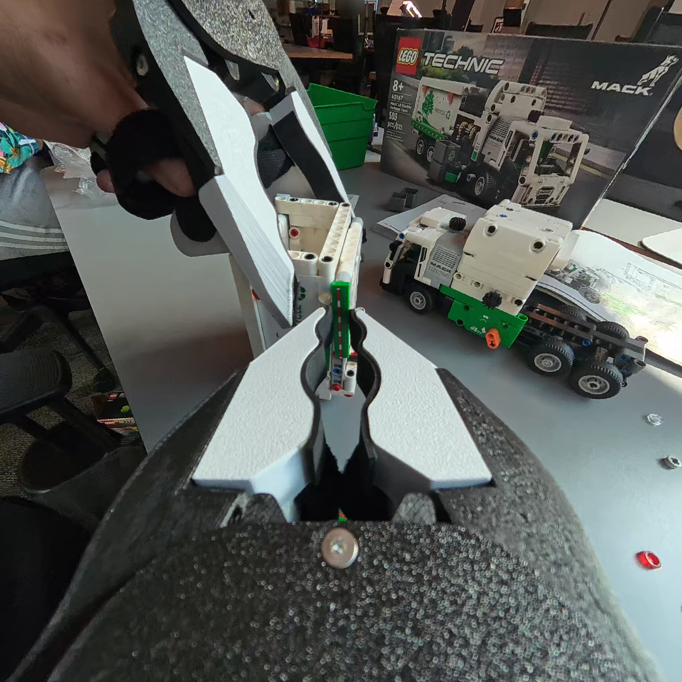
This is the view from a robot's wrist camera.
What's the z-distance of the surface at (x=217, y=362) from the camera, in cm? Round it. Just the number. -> 24
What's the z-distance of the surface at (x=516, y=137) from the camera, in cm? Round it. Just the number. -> 40
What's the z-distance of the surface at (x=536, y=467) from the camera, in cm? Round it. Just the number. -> 7
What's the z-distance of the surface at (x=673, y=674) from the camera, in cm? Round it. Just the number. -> 13
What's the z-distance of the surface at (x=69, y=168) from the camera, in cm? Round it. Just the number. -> 42
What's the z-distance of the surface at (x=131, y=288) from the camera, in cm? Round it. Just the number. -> 30
